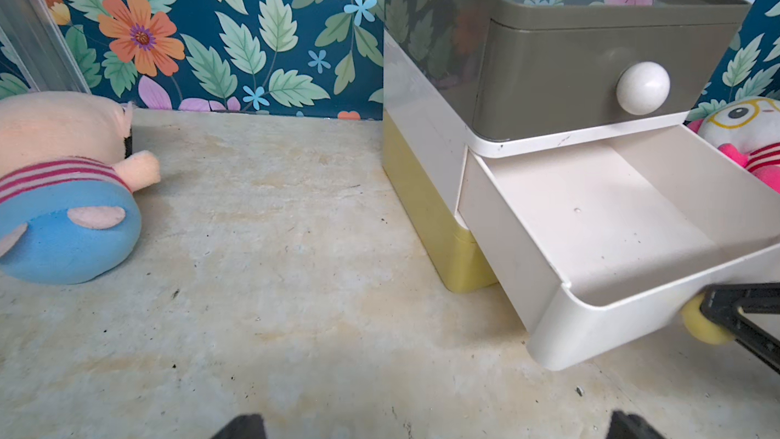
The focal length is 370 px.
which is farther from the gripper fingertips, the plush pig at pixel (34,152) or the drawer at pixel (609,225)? plush pig
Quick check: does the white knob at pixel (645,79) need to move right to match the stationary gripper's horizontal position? No
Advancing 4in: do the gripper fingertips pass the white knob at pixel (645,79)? No
